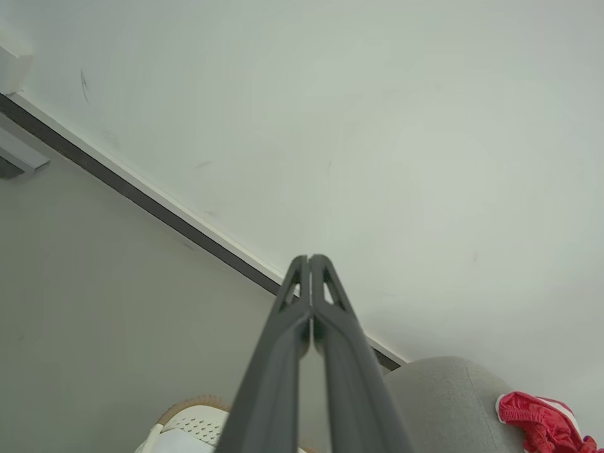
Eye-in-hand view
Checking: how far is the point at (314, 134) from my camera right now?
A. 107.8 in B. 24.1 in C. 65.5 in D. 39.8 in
B
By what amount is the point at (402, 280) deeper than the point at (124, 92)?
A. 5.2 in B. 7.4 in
B
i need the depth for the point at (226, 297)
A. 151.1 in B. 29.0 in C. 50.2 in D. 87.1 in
B
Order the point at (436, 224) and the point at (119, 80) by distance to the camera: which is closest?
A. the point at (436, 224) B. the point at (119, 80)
B
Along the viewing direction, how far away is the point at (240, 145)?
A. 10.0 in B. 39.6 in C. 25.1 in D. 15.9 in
C
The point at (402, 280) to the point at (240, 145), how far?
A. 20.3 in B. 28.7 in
A
